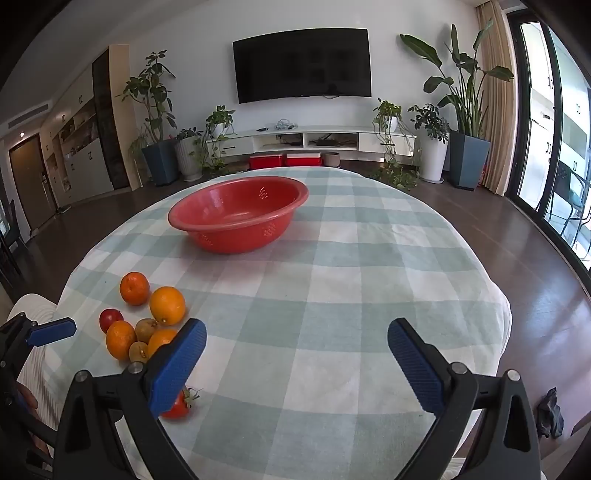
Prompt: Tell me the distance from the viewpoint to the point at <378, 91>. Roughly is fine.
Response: 1.6 m.

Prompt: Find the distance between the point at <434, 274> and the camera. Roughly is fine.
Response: 0.2 m.

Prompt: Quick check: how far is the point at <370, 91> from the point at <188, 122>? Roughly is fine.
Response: 2.0 m.

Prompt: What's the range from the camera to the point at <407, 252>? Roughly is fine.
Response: 0.3 m.

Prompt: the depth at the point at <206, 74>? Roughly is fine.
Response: 1.7 m.

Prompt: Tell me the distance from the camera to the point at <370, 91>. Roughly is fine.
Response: 1.6 m.

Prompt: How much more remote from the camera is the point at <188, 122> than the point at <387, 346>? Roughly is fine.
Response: 1.9 m.

